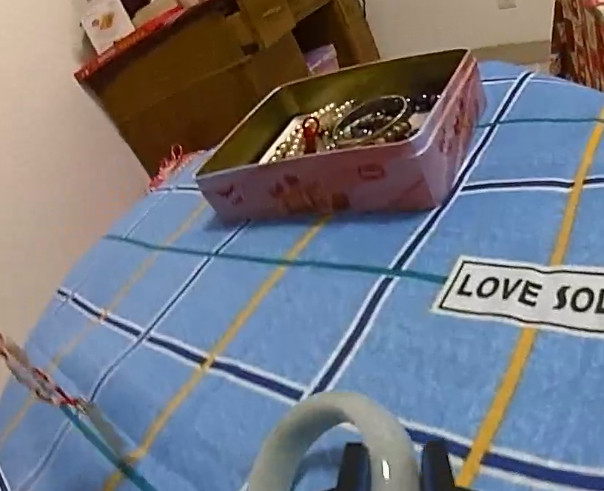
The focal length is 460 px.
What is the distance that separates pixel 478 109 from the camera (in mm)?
317

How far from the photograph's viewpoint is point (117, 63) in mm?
1306

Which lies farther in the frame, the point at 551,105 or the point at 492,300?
the point at 551,105

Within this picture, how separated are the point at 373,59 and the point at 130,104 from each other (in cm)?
120.0

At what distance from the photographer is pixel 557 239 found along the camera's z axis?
0.191 meters

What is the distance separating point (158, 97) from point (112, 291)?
1.159 meters

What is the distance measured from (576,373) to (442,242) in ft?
0.355

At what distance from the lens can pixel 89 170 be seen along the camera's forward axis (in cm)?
139.8

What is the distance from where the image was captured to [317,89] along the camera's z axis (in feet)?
1.405

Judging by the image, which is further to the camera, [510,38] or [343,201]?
[510,38]

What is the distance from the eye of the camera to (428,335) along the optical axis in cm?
18.9

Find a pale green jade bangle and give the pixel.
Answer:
(285, 450)

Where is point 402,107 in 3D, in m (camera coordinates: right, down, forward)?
(0.075, -0.112, 0.347)

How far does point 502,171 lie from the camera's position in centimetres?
25.3

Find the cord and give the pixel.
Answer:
(33, 376)

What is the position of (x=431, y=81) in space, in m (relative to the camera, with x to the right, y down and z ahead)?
(0.102, -0.143, 0.358)

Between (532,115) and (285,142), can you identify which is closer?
(532,115)

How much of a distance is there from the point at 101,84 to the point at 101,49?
12.6 cm

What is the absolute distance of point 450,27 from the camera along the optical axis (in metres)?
1.994
